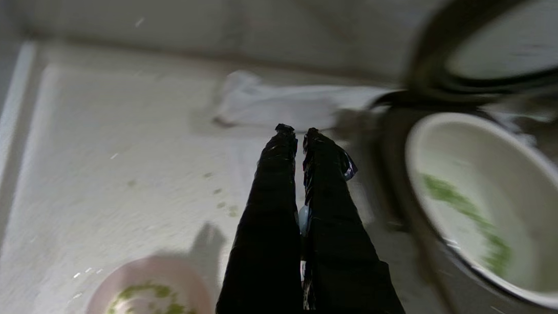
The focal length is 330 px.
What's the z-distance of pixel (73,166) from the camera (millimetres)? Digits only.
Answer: 423
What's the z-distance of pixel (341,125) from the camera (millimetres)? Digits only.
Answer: 610
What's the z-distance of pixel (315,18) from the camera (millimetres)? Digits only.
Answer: 550
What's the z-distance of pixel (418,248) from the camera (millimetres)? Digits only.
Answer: 333
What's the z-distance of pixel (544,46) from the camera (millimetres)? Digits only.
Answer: 394
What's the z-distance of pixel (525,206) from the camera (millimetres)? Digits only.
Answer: 453
